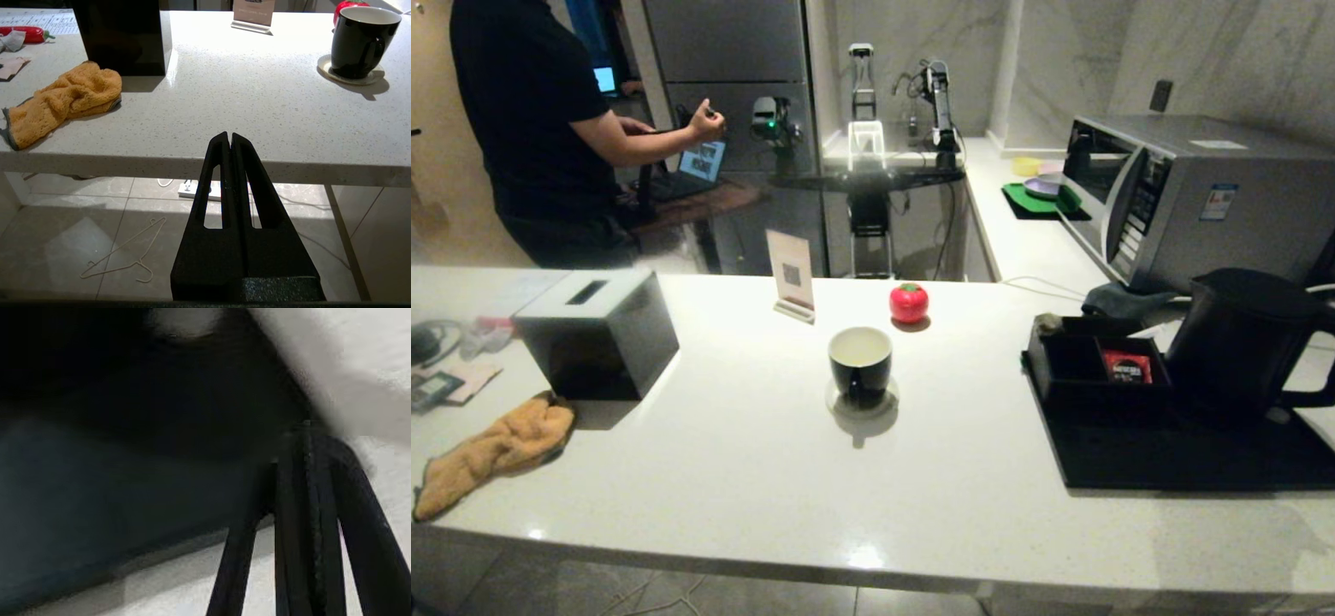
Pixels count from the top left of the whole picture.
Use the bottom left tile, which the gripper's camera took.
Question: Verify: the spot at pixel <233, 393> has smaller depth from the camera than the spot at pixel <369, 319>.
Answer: Yes.

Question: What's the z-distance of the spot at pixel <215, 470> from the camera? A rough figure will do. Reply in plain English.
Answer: It's roughly 270 millimeters from the lens.

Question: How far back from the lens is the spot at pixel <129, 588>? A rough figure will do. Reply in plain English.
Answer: 243 millimeters from the camera.

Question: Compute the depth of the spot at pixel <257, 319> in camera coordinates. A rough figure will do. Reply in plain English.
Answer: 320 millimeters, roughly.

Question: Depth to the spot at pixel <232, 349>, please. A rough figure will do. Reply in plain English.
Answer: Estimated at 307 millimeters.

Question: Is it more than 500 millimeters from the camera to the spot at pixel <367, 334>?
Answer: No.

